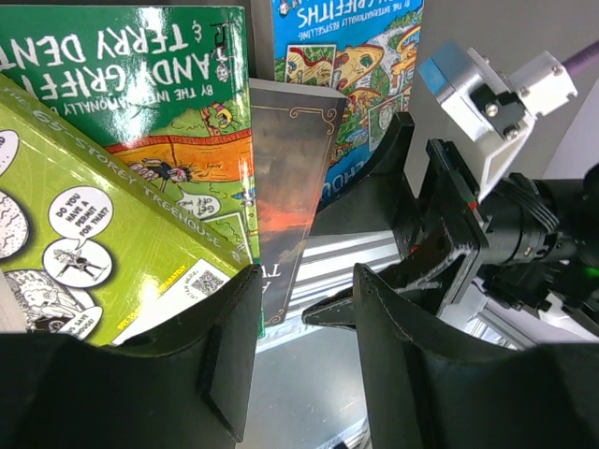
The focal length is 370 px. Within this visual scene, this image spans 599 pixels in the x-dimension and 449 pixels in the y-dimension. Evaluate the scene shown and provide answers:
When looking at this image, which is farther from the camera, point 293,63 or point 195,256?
point 293,63

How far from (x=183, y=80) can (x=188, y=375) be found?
13.3 centimetres

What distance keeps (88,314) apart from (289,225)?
5.40 inches

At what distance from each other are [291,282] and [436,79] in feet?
0.629

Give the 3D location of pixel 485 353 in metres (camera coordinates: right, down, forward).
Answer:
(0.020, 0.014, 0.040)

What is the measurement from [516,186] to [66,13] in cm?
24.5

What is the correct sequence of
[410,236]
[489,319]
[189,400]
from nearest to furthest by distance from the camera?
[189,400], [410,236], [489,319]

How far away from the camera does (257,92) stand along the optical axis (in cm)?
19.8

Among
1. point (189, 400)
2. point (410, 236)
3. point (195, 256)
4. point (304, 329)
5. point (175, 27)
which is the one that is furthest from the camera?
point (304, 329)

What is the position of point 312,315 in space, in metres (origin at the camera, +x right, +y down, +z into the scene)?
(0.005, 0.059, 0.237)

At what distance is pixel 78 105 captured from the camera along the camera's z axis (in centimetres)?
14.7

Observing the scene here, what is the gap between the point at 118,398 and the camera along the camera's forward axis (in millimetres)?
47

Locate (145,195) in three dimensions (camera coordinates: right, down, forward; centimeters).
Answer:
(-7.0, -1.3, 16.1)

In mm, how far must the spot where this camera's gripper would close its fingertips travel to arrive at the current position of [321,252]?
225

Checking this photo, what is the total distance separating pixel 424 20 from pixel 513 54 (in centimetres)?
16.6

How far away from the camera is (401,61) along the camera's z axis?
0.272m

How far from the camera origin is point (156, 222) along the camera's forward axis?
0.162 m

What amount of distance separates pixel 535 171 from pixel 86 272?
0.683m

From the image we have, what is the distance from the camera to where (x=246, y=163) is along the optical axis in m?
0.189

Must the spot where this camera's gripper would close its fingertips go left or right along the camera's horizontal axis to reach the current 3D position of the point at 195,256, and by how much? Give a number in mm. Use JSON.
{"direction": "left", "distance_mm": 54}

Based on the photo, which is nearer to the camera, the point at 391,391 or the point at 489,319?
the point at 391,391

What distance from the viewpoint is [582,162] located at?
0.672 meters

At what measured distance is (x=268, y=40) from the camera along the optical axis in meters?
0.207

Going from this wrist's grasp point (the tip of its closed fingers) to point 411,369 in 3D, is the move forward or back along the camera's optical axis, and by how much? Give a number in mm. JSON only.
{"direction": "back", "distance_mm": 84}

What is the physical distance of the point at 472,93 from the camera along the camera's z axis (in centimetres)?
16.4

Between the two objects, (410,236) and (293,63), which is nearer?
(293,63)

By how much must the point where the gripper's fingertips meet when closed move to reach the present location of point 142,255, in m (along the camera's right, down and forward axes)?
(-0.076, -0.005, 0.020)
